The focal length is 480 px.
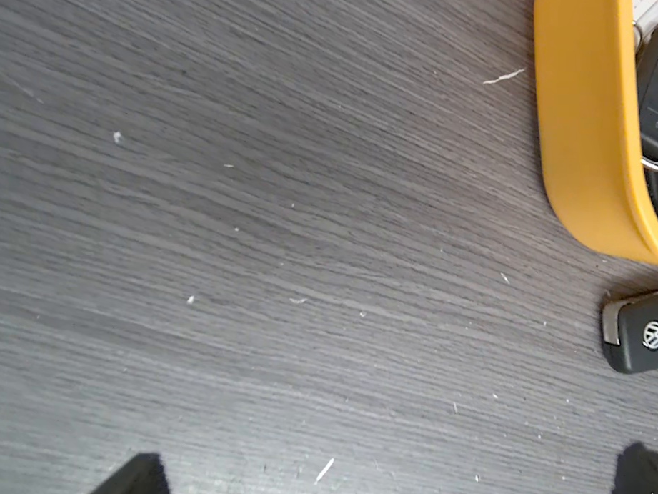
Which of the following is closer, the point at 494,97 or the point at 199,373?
the point at 199,373

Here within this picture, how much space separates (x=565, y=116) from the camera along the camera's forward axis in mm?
186

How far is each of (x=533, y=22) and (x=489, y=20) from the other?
25 millimetres

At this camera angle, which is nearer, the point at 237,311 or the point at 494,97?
the point at 237,311

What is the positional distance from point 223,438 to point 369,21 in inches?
6.42

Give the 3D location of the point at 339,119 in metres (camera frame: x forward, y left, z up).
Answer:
(0.192, -0.005, 0.049)

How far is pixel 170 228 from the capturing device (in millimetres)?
179

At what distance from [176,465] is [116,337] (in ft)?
0.157

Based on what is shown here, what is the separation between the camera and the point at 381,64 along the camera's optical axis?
0.642 feet

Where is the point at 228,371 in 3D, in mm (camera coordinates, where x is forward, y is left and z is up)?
(186, 35, -42)

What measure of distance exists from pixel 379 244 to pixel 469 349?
61mm

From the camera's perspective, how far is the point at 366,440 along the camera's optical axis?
200 mm

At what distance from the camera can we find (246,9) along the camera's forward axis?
18.2cm

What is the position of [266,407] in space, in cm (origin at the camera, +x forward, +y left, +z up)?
(18.9, 2.2, -5.6)

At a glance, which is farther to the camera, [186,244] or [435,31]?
[435,31]

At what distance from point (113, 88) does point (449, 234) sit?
0.457 feet

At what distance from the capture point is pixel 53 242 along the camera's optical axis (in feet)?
0.560

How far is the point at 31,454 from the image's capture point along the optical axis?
0.563 feet

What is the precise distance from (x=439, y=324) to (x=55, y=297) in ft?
0.468

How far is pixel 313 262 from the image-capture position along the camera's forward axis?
192 mm

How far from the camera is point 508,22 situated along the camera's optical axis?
0.686 ft
